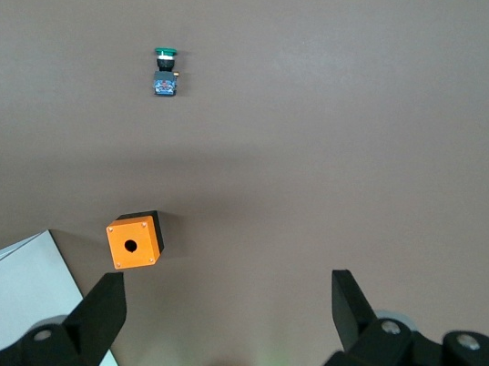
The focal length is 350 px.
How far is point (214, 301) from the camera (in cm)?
68.3
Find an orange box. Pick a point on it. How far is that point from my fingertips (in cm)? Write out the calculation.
Where the fingertips would meet: at (228, 277), depth ≈ 16.4 cm
Orange box: at (135, 238), depth ≈ 60.3 cm
Forward = object depth - fingertip depth = 60.3 - 16.4 = 43.9 cm
Right of the fingertips ≈ -18.9 cm
Down from the fingertips ≈ 9.3 cm
Distance = sqrt(forward^2 + right^2 + down^2) = sqrt(43.9^2 + (-18.9)^2 + 9.3^2) = 48.7 cm
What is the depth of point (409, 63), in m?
0.608
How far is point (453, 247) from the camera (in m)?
0.656
